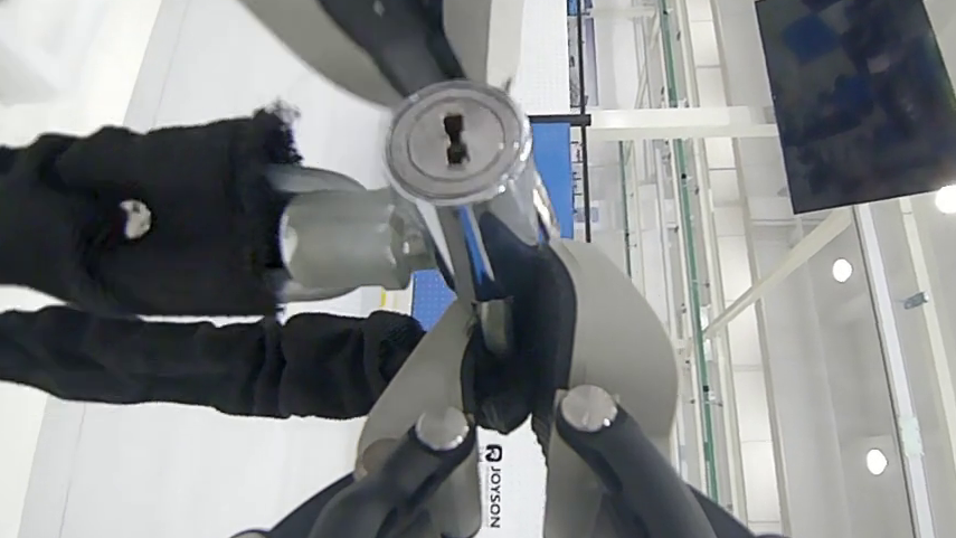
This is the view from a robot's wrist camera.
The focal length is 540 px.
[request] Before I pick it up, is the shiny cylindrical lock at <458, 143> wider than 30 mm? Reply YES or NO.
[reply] NO.
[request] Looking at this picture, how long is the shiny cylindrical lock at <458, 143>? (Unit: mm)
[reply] Somewhere around 33 mm.
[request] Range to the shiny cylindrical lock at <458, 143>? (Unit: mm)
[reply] 76 mm.
